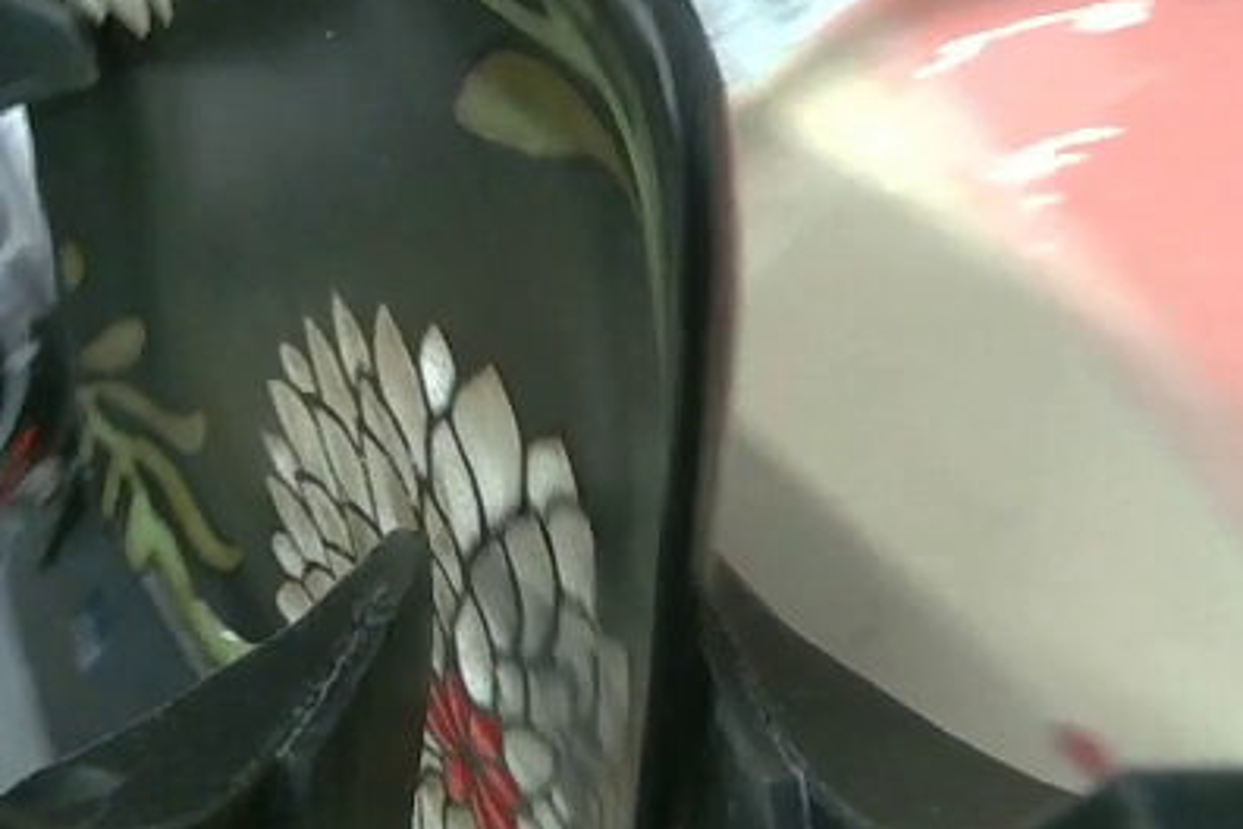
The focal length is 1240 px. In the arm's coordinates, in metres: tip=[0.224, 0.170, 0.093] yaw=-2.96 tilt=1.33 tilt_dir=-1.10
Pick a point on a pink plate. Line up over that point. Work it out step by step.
Pink plate: pixel (1150, 346)
Where the gripper would land: (575, 557)
Gap right in the picture ≈ 0.042 m
Gap up in the picture ≈ 0.035 m
Picture right, in the arm's axes = (cos(yaw), sin(yaw)) = (cos(-2.96), sin(-2.96)) = (-0.984, -0.181)
Picture up, in the arm's axes = (-sin(yaw), cos(yaw)) = (0.181, -0.984)
Move = gap right × picture right + gap up × picture up = 0.042 × (-0.984, -0.181) + 0.035 × (0.181, -0.984) = (-0.035, -0.042) m
Target = tip + move = (0.224, 0.170) + (-0.035, -0.042) = (0.189, 0.128) m
Distance to move = √((-0.035)² + (-0.042)²) = 0.055 m
Already lined up (within 0.02 m)? 0.055 ≥ 0.02, so no
